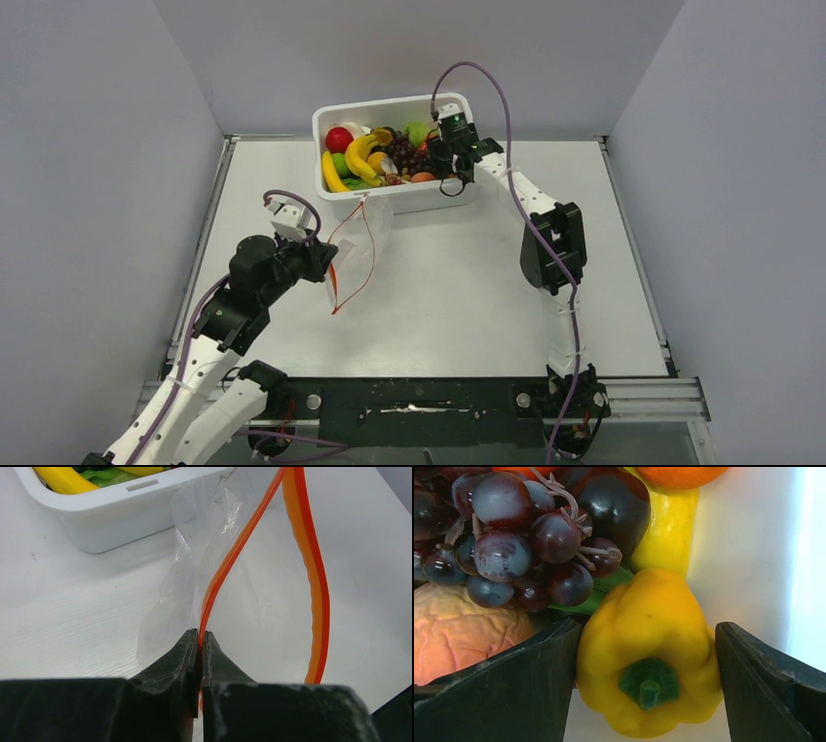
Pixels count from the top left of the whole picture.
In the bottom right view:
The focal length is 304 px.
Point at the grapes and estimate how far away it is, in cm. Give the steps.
Position in the image: (512, 539)
Endpoints: (502, 529), (502, 581)
Size in pixels = 581 - 529 = 52 px
Real size: about 1.9 cm
Depth = focal length * real size / size in pixels = 304 * 1.9 / 52 = 11.1 cm
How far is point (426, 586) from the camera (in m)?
0.148
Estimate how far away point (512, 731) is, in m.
0.074
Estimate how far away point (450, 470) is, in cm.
12.4
